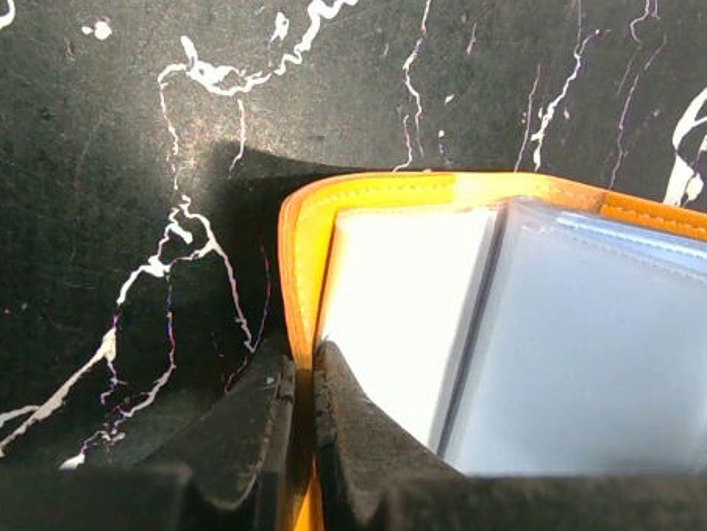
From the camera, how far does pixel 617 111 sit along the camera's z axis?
0.18 meters

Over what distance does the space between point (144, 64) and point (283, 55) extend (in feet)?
0.09

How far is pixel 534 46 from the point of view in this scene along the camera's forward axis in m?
0.15

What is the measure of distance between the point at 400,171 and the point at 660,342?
7.1 centimetres

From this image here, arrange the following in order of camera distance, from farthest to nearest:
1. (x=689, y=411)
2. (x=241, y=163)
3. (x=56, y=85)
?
(x=689, y=411) → (x=241, y=163) → (x=56, y=85)

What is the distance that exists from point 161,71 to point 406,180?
5.6 cm

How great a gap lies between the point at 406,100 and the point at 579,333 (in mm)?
68

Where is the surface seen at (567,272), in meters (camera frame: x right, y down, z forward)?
(0.050, 0.002, 0.161)

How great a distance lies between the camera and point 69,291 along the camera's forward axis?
0.12 m

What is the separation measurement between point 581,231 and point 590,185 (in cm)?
2.9

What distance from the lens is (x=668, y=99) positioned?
18.4 centimetres

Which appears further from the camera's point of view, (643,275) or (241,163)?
(643,275)

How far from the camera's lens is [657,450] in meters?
0.16

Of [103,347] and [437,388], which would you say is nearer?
[103,347]

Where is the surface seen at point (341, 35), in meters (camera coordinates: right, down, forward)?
(-0.003, -0.044, 0.129)

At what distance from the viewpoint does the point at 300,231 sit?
0.415 ft

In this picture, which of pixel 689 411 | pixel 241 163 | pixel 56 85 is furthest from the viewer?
pixel 689 411

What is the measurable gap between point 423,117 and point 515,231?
0.04m

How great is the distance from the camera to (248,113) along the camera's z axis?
5.00 inches

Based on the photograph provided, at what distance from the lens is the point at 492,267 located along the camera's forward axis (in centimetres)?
16.6

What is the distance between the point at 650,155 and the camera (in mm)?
190

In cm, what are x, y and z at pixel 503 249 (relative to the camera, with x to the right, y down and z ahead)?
(3.6, -0.4, 16.5)

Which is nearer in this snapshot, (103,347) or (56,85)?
(56,85)
